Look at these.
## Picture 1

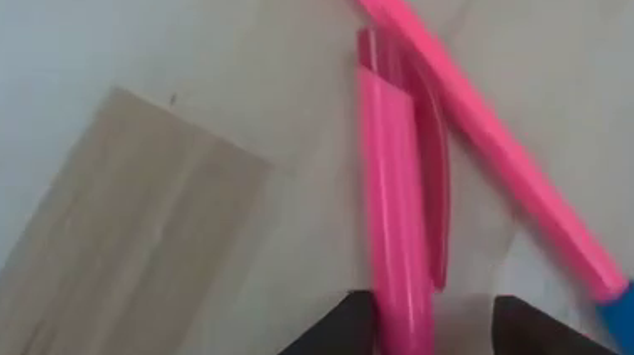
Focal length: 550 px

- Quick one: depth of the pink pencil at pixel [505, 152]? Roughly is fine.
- 0.10m
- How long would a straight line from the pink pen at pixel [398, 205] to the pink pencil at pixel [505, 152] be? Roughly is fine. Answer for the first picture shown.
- 0.02m
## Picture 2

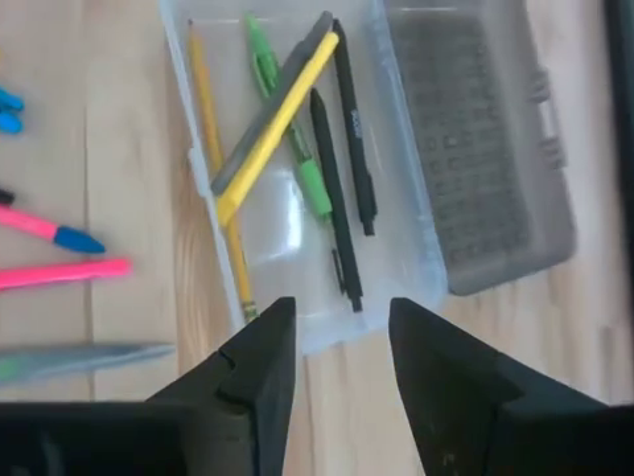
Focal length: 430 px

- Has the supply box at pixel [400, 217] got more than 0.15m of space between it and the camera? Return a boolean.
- true
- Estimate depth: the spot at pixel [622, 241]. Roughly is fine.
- 0.40m
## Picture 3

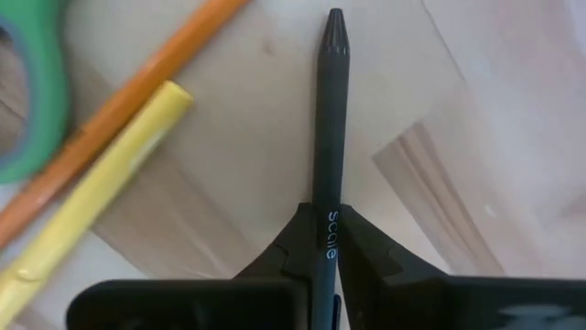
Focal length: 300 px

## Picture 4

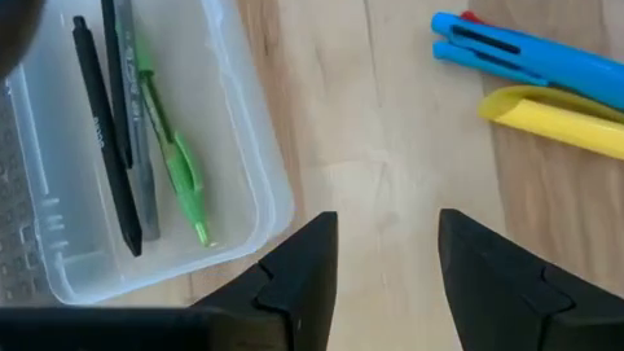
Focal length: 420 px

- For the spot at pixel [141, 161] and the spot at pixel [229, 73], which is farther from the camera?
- the spot at pixel [141, 161]
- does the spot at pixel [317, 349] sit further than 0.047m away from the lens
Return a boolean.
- true
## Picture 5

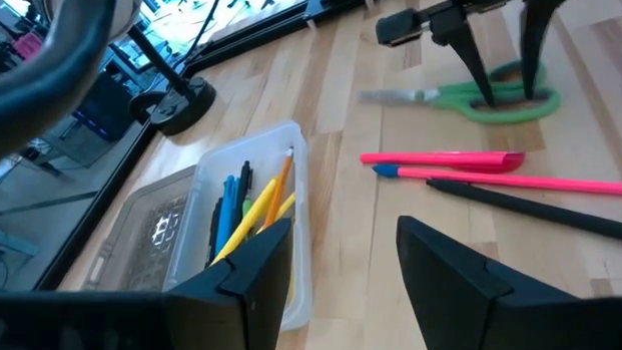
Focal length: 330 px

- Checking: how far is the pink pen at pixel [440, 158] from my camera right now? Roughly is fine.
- 0.27m
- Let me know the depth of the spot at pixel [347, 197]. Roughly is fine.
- 0.30m
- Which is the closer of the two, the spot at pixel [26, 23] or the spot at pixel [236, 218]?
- the spot at pixel [236, 218]
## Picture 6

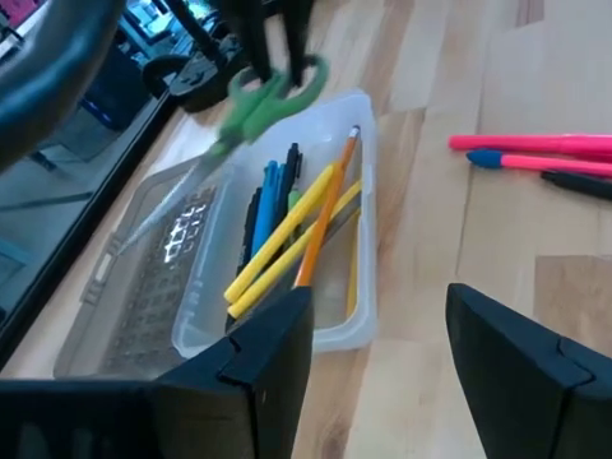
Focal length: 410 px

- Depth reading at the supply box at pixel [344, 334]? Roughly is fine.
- 0.22m
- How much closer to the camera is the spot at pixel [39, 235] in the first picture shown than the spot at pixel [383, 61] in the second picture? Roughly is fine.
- 0.17m
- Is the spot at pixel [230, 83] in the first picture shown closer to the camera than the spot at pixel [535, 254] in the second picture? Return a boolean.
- true
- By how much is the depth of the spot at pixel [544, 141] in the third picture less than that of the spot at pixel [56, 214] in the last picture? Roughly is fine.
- 2.89m
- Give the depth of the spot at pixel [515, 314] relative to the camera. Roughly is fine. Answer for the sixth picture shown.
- 0.08m
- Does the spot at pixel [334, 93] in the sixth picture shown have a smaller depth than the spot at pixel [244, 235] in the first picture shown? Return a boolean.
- false
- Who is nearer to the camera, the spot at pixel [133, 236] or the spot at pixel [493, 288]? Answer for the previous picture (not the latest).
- the spot at pixel [493, 288]
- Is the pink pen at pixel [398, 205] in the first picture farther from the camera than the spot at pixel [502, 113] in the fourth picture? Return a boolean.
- false
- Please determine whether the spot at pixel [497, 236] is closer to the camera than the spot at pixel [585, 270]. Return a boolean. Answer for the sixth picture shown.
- false
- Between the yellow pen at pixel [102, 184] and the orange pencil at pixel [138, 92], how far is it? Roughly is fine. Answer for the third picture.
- 0.03m
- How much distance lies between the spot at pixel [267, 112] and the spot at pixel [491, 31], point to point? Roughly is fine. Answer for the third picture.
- 0.08m
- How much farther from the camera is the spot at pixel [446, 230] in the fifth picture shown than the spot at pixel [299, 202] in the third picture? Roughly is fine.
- 0.14m
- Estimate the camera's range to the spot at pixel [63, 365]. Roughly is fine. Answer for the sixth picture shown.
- 0.34m
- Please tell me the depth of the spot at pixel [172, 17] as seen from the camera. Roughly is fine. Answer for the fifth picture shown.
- 3.66m
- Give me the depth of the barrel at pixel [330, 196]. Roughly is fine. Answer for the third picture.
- 0.10m
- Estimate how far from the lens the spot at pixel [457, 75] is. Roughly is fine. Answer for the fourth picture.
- 0.16m
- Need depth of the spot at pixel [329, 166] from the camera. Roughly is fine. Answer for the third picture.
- 0.09m
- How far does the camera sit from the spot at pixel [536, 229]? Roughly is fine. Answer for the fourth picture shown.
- 0.15m
